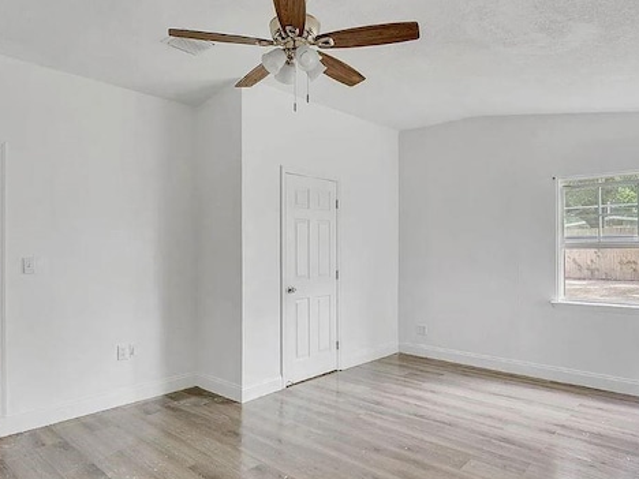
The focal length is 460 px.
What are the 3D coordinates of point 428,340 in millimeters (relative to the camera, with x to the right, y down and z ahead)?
(1279, 1188, 5322)

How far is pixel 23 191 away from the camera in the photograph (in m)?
3.52

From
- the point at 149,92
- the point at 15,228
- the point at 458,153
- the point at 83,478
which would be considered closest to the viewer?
the point at 83,478

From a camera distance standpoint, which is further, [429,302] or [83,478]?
[429,302]

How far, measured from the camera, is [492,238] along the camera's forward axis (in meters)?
4.81

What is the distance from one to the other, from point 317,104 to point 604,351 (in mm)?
3567

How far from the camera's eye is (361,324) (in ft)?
17.0

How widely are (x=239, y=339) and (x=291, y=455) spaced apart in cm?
128

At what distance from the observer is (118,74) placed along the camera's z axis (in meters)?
3.74

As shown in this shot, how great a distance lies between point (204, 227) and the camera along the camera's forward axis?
4.37 metres

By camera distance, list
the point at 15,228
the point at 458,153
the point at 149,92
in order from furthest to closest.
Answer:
the point at 458,153 → the point at 149,92 → the point at 15,228

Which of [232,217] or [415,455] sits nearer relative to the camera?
[415,455]

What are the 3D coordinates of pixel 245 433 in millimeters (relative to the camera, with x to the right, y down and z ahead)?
(-525, 1383, 3292)

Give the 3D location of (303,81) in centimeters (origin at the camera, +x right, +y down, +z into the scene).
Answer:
(-12, -133, 399)

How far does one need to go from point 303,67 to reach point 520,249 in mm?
3337

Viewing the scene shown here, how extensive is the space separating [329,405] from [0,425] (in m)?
2.35

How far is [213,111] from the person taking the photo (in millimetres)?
4289

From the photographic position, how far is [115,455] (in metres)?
3.01

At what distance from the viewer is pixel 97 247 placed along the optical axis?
3.89 meters

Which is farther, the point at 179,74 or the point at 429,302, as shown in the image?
the point at 429,302

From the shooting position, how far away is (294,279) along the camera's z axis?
175 inches

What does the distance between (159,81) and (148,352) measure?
2297 millimetres

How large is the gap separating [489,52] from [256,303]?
265 centimetres
